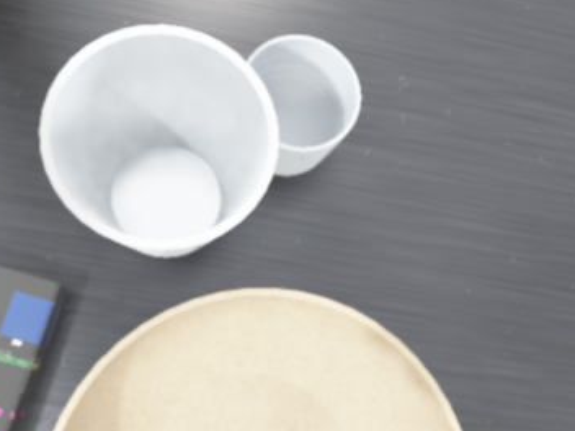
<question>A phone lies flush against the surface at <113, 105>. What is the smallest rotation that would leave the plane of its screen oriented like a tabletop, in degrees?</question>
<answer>82 degrees.</answer>
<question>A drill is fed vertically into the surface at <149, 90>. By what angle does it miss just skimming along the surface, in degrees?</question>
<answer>8 degrees.</answer>
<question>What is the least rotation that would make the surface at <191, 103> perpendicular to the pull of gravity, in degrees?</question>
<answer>82 degrees.</answer>
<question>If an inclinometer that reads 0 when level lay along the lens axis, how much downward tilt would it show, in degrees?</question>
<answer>73 degrees.</answer>
